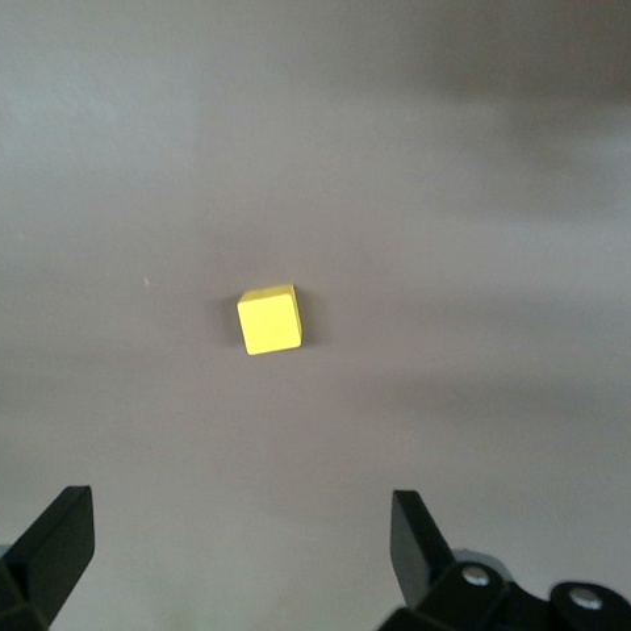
- Quick one: fingertip distance to the yellow block located at (271, 320), in inches?
- 11.7 in
